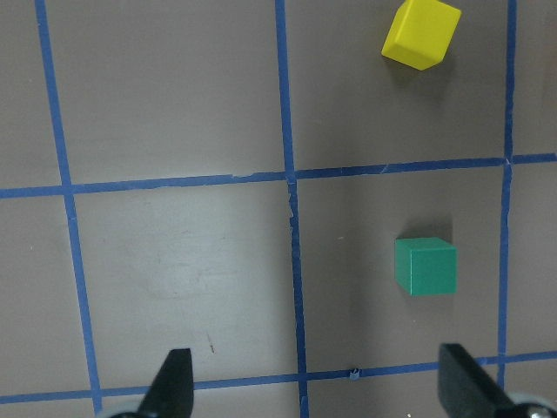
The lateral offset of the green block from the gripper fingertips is 13.6 cm to the right.
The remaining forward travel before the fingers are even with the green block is 24.8 cm.
